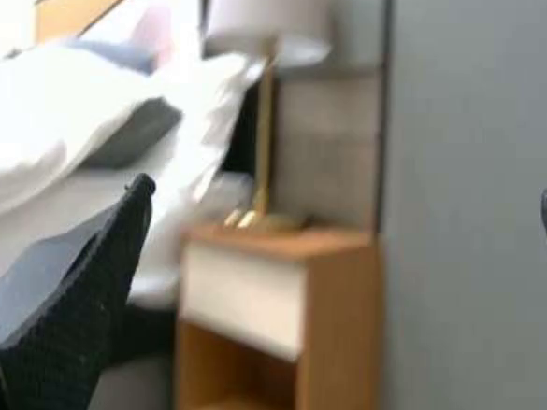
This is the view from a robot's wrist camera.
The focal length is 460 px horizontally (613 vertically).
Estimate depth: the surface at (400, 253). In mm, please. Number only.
1077

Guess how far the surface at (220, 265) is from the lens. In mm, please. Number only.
1048

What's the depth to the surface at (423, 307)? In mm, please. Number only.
1033

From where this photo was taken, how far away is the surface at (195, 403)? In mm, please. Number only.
1157

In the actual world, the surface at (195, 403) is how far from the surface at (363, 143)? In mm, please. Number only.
646

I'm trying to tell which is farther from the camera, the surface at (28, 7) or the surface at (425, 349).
surface at (28, 7)

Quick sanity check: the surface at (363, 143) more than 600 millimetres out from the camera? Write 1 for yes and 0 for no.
1

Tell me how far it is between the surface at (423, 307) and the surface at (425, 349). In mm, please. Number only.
73

